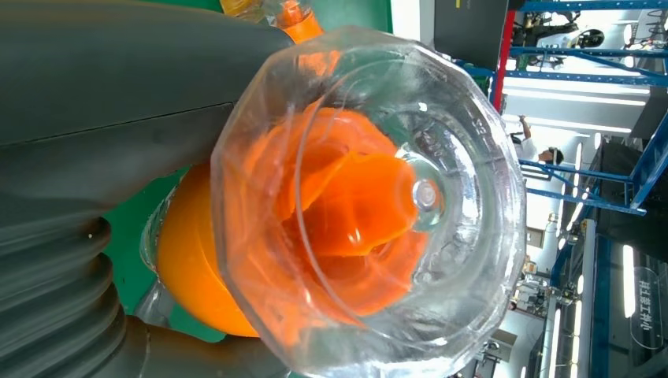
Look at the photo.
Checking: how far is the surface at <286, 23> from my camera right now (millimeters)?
I'd say 390 millimeters.
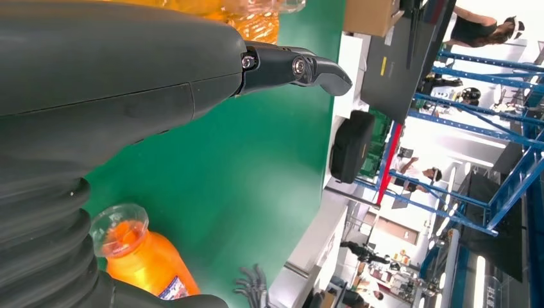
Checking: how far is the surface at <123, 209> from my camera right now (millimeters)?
I'd say 308 millimeters.
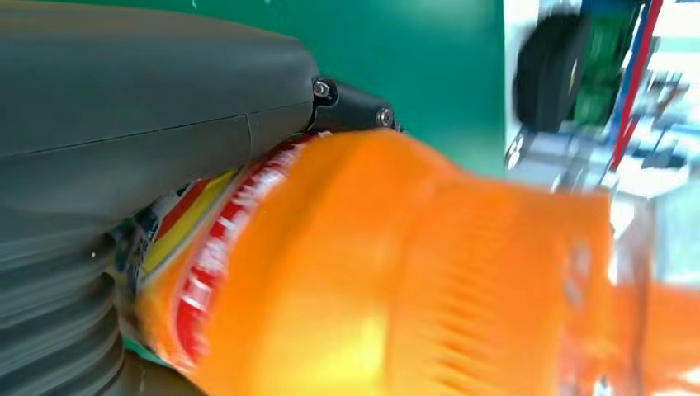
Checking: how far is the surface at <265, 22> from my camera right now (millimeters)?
I'd say 331 millimeters.
